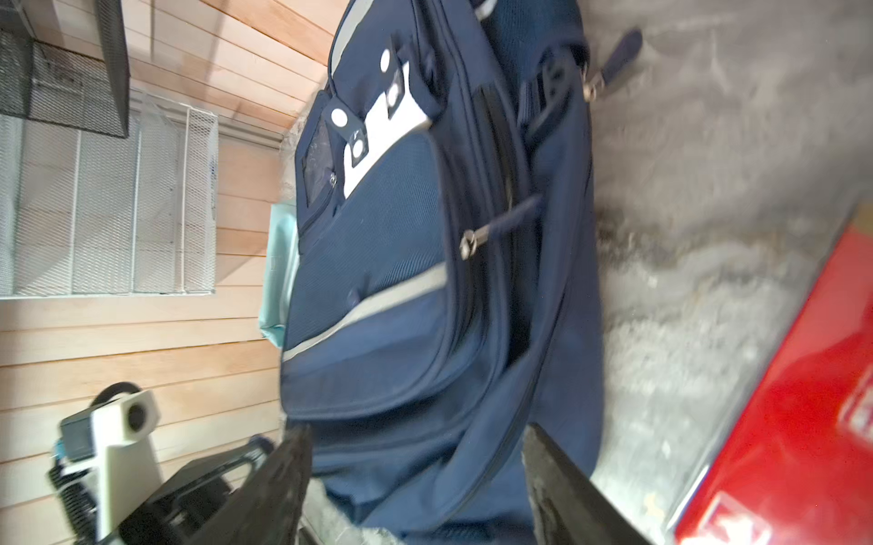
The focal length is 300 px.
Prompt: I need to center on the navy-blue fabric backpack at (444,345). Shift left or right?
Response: right

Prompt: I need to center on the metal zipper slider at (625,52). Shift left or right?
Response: right

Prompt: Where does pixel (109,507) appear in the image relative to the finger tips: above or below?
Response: Below

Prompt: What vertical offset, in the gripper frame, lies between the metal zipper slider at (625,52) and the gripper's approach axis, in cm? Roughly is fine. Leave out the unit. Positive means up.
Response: 11

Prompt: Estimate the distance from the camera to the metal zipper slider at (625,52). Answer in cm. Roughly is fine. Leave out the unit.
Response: 17

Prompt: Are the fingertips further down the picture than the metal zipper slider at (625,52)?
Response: Yes

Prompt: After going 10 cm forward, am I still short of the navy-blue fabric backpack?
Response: No

